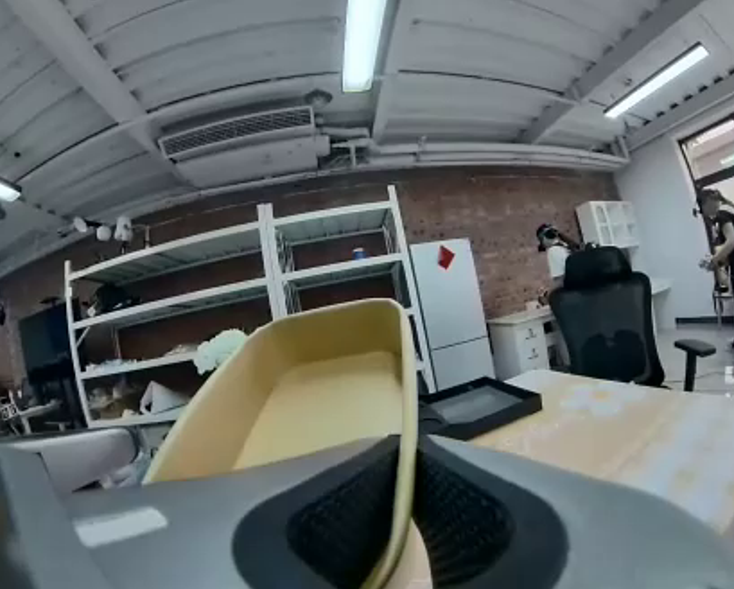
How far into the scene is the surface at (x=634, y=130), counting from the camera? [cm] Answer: 232.2
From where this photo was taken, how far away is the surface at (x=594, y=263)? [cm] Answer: 102.2
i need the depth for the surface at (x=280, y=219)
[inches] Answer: 77.5
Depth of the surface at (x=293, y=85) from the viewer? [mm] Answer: 1702
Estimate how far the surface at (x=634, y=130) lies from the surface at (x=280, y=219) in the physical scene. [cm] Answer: 458.5
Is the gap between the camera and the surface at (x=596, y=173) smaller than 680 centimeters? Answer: Yes.
